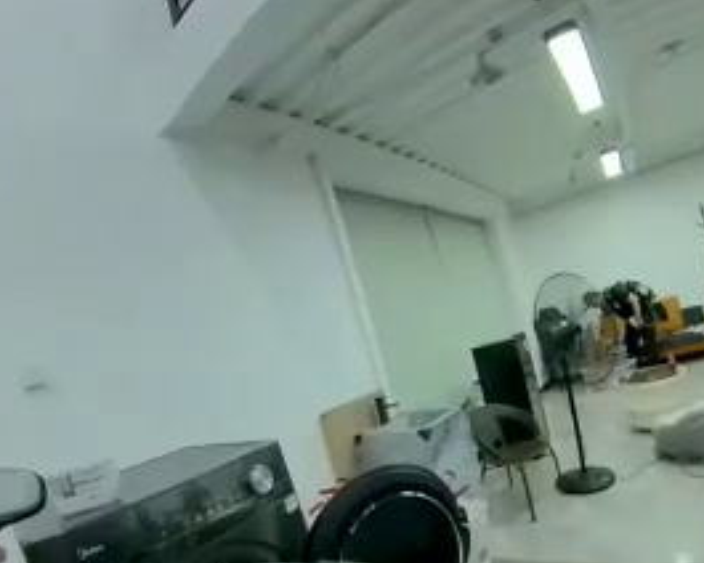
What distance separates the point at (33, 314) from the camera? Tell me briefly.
Approximately 1.22 metres.

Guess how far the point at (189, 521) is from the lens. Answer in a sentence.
It's roughly 0.62 metres from the lens.

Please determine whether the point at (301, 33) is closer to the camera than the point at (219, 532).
No.

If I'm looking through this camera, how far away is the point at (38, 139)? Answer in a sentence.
Its depth is about 1.44 metres.

